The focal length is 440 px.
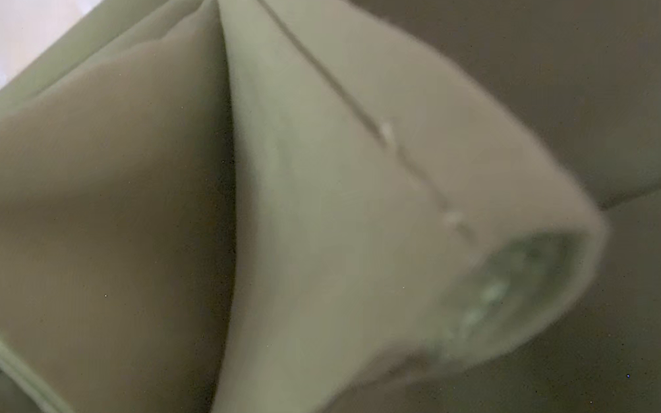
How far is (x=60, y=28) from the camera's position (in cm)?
13.5

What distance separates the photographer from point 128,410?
65 millimetres

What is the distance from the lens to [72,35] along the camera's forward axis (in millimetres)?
134

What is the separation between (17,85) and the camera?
136 millimetres
